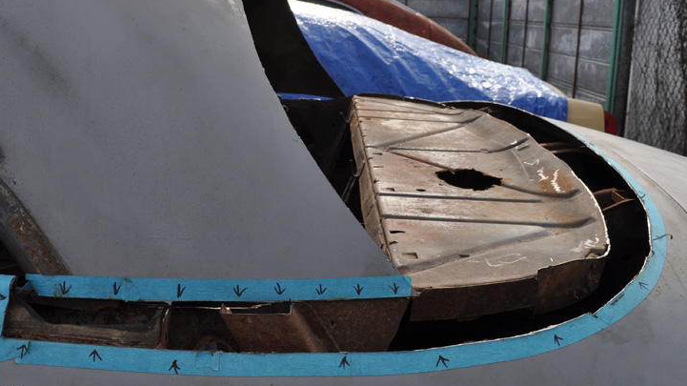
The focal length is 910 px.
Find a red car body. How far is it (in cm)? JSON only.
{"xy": [372, 7], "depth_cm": 479.7}
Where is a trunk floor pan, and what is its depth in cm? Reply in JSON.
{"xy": [474, 211], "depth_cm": 195.9}
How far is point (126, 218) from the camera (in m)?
1.709
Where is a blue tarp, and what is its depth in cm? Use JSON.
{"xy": [415, 65], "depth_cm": 370.1}
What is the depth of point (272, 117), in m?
1.784
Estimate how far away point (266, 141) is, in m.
1.761
